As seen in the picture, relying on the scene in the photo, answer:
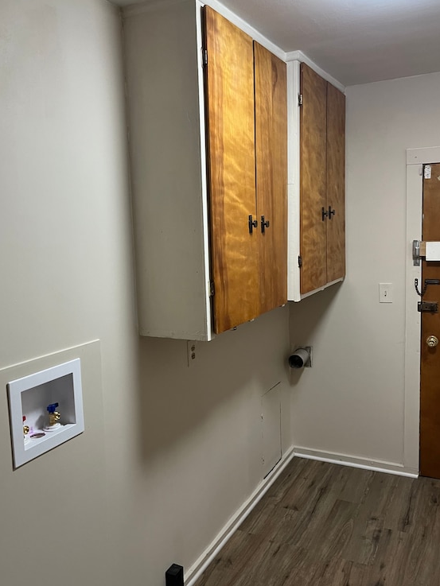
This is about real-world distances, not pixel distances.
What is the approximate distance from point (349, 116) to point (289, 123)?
89 cm

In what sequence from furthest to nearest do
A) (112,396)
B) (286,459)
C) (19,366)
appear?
1. (286,459)
2. (112,396)
3. (19,366)

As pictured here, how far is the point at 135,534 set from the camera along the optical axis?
1939 mm

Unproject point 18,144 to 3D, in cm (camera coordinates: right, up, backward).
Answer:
(-56, 41, -141)

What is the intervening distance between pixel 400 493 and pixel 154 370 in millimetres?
1835

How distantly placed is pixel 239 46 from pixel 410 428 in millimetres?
2420

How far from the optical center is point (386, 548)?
252cm

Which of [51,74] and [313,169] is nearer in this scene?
[51,74]

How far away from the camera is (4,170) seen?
54.2 inches

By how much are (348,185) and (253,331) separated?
1.09 meters

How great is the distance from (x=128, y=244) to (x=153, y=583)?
1328 mm

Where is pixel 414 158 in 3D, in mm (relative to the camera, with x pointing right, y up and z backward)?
(1118, 772, -2959)

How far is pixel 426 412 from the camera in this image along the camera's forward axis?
3.13 metres

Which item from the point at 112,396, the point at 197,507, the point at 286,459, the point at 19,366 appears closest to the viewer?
the point at 19,366

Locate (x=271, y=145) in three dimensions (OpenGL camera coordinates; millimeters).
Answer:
(222, 634, -2211)

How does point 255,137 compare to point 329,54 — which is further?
point 329,54

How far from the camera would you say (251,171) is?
2.03m

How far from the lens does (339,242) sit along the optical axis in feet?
10.1

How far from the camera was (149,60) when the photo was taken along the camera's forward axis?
1.76 m

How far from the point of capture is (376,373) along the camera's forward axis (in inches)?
128

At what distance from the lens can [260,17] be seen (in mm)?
1958

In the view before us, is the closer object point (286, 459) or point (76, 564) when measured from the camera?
point (76, 564)

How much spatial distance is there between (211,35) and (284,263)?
1061mm
